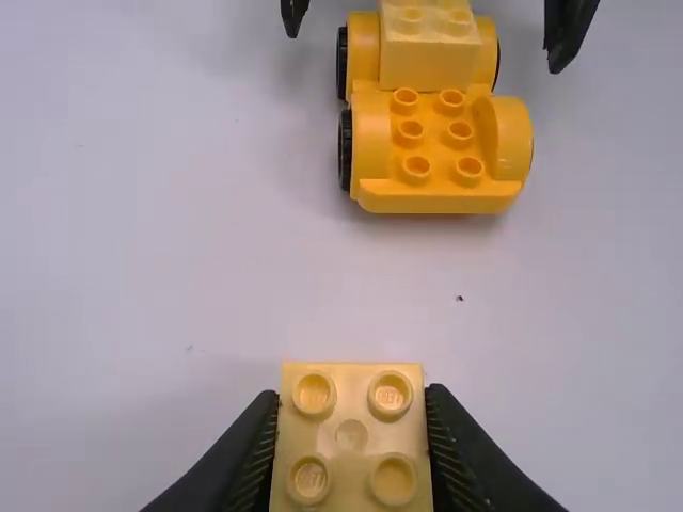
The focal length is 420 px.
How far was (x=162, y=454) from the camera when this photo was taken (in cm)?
10.2

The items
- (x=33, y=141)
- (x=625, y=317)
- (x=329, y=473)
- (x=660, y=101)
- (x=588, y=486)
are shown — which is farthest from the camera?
(x=660, y=101)

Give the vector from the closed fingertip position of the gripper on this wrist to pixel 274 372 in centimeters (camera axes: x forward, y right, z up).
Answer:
(1.9, -2.1, 0.4)

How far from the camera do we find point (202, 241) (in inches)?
5.27

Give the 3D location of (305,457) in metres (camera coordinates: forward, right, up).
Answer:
(0.080, -0.009, -0.038)

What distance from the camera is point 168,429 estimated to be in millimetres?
105

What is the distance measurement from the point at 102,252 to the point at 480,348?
0.12 metres

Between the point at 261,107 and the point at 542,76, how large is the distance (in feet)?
0.42

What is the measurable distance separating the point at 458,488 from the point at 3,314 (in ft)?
0.42

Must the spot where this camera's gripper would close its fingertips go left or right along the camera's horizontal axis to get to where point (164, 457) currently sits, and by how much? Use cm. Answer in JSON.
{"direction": "left", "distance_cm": 4.6}

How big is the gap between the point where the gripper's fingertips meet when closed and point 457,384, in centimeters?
3.5

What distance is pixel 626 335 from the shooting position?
0.13m

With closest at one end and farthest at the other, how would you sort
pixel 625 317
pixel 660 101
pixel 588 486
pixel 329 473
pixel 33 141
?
pixel 329 473 < pixel 588 486 < pixel 625 317 < pixel 33 141 < pixel 660 101

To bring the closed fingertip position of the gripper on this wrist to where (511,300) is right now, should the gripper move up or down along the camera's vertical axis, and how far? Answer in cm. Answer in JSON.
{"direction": "up", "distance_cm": 2.2}

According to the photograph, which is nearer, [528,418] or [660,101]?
[528,418]

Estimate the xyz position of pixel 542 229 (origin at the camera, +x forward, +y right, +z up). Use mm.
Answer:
(145, 67, 11)

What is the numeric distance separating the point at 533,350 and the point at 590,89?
5.34 inches

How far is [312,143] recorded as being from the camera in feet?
0.52

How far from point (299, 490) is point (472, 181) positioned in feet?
0.30

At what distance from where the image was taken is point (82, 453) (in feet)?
0.33

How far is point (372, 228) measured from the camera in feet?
0.46

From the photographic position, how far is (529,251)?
0.458ft

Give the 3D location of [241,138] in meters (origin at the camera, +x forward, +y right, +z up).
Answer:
(0.159, -0.042, 0.047)

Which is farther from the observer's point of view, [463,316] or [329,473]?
[463,316]

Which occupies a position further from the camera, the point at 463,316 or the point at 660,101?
the point at 660,101

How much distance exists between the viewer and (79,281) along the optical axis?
12.4cm

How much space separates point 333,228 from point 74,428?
0.09 meters
